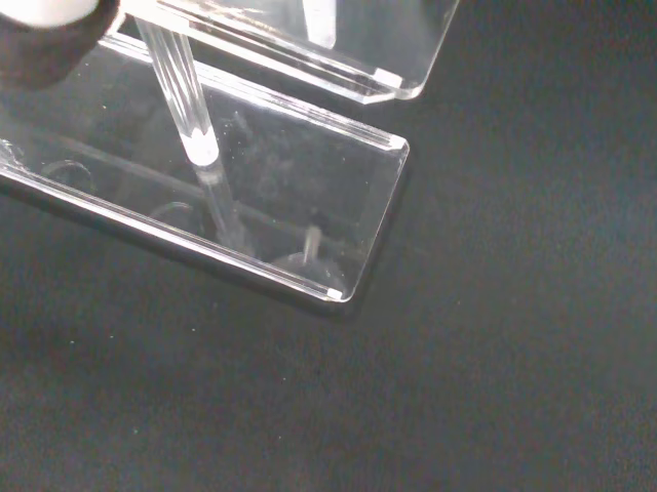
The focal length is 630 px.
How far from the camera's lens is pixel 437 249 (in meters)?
0.321

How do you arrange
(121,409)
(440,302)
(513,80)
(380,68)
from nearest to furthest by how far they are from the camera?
(380,68)
(121,409)
(440,302)
(513,80)

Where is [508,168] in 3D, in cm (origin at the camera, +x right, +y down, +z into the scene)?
(9.5, -4.2, 33.7)

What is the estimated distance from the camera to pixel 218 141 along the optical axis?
0.334m

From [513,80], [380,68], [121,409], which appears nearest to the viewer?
[380,68]

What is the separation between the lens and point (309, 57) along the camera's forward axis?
15.0 cm

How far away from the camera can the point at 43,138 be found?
332mm

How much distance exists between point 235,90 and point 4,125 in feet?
0.401

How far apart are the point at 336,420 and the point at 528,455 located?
0.090m

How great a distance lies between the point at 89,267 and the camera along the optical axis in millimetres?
312

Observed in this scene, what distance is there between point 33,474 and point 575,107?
0.329 m

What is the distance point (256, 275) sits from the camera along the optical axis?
0.313 meters

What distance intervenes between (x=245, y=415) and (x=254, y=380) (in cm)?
1.6

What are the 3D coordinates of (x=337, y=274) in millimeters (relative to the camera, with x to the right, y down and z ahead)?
(3, 14, 314)

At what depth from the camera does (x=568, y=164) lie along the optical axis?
0.339 meters

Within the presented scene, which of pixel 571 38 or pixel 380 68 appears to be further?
pixel 571 38

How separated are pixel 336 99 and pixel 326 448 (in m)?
0.184

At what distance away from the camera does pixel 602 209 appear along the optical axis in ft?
1.086

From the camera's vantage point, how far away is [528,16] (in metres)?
0.368

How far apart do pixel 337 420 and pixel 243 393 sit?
0.046 m

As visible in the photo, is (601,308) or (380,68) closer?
(380,68)

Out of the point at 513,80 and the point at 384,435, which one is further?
the point at 513,80

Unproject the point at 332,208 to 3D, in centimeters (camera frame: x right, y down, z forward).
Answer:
(0.0, -2.0, 32.4)
